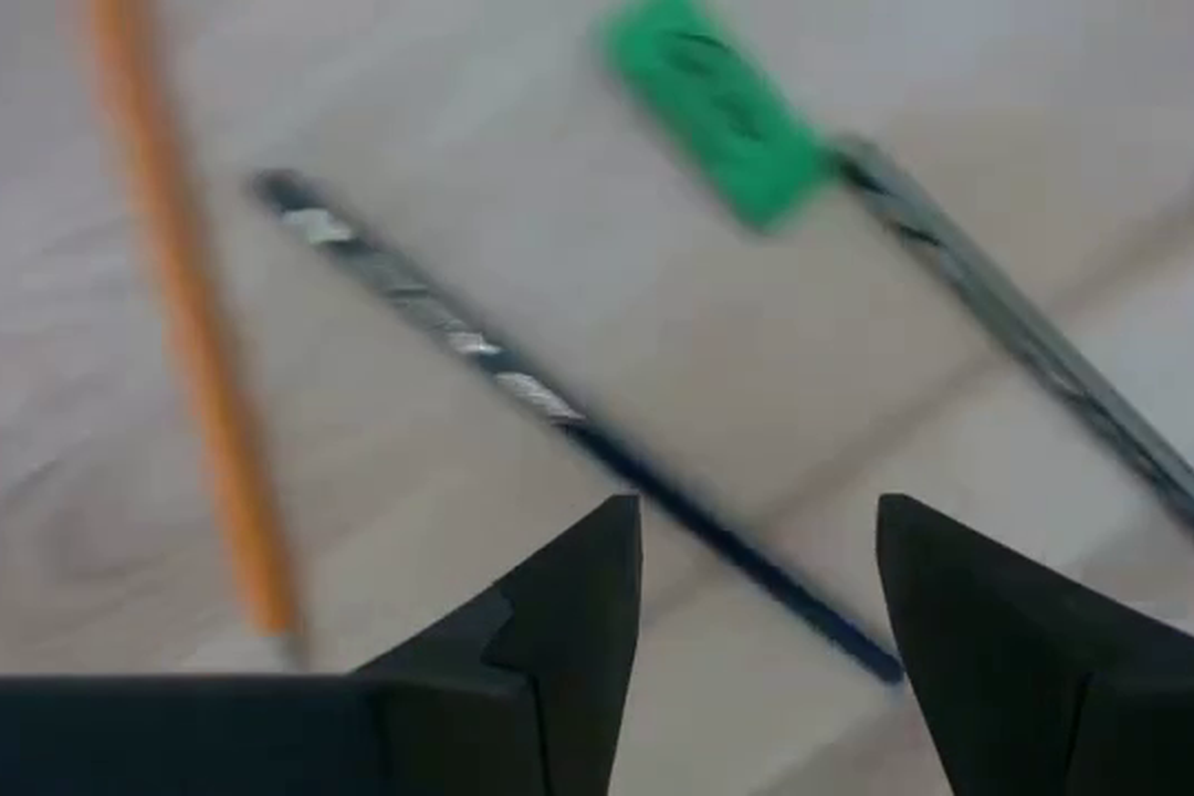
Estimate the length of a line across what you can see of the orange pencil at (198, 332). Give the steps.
Real span ≈ 1.2 cm
Edge pixels: (168, 340), (228, 325)
Apparent span = √((228 - 168)² + (340 - 325)²) = 62 px
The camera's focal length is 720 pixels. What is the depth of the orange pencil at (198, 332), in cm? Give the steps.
Depth = focal length · real span / apparent span = 720 · 1.2 / 62 = 13.9 cm
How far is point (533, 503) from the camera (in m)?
0.14
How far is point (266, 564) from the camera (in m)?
0.14
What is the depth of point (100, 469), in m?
0.14
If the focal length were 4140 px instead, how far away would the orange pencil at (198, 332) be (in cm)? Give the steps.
Depth = focal length · real span / apparent span = 4140 · 1.2 / 62 = 80.1 cm
